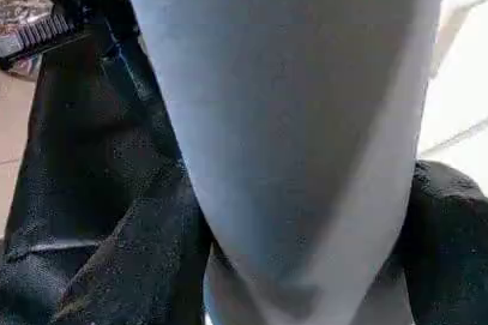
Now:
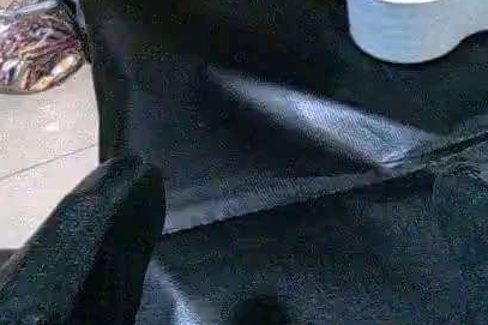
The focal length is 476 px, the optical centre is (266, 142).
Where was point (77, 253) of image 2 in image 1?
on the gripper
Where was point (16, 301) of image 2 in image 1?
on the gripper
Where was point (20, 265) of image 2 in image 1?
on the gripper
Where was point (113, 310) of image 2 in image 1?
on the gripper
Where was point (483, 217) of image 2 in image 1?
on the gripper
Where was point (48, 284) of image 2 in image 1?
on the gripper
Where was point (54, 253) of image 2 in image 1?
on the gripper
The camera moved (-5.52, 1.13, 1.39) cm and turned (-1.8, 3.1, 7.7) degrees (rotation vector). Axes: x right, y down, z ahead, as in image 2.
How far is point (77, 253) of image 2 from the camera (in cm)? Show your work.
Match in image 1: it moves with the camera, so can't triangulate
Estimated depth ≈ 6.8 cm
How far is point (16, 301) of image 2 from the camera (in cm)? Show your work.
Match in image 1: it moves with the camera, so can't triangulate
Estimated depth ≈ 5.9 cm
